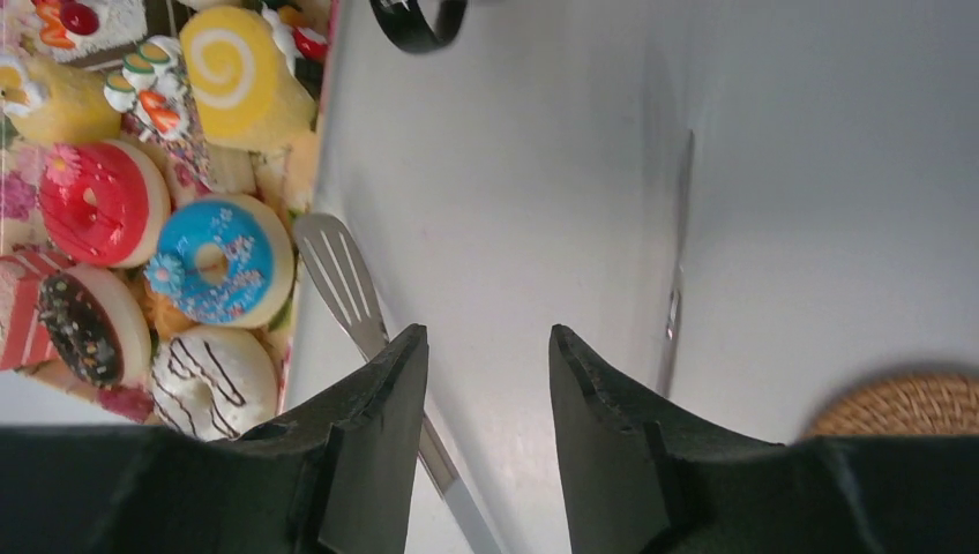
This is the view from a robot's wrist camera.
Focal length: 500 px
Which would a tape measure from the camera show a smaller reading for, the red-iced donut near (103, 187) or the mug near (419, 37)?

the mug

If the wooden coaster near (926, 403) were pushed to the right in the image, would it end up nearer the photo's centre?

no

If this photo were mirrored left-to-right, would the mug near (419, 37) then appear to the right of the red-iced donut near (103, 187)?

no

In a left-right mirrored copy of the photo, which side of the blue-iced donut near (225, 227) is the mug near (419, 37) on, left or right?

left

